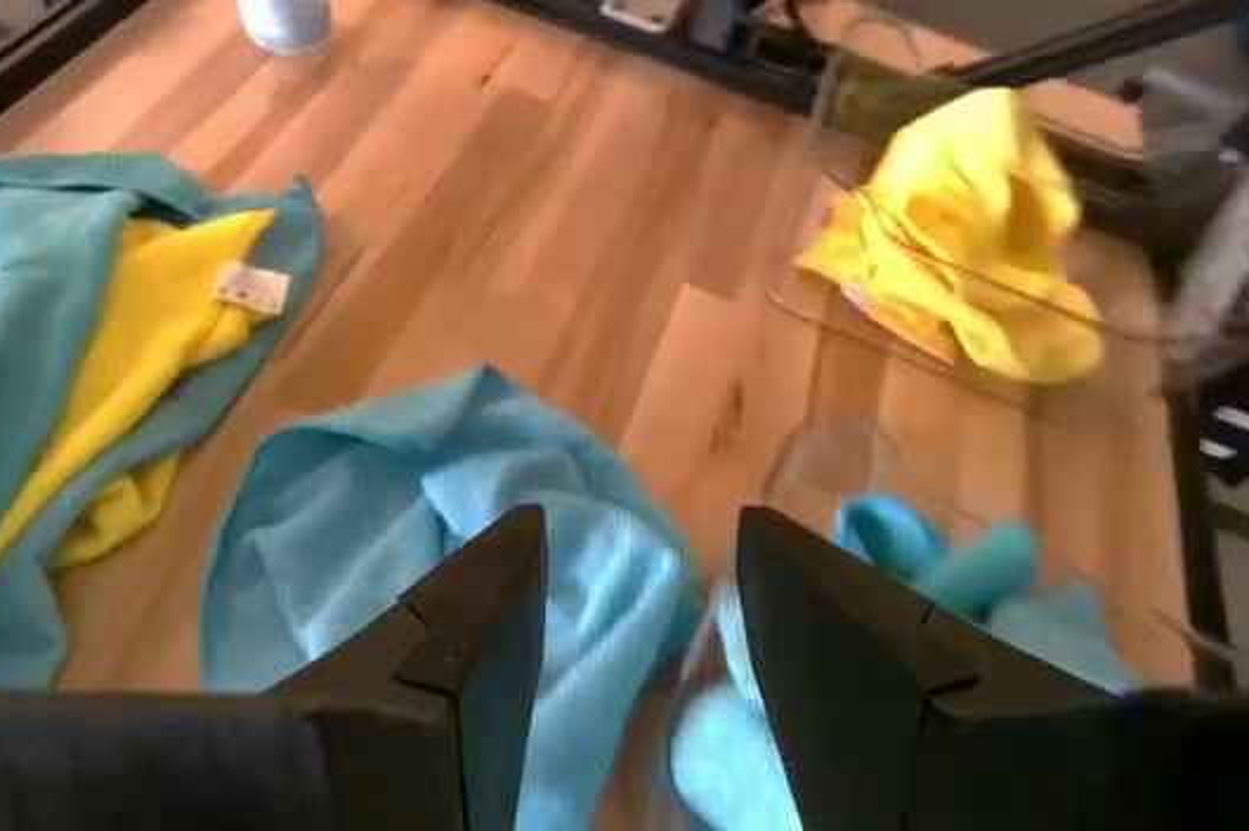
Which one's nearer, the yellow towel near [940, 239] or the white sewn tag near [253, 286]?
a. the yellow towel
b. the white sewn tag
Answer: b. the white sewn tag
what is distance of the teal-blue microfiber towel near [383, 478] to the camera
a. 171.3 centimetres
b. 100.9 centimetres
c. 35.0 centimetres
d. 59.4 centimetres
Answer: c. 35.0 centimetres
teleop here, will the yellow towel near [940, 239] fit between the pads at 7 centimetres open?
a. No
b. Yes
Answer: a. No
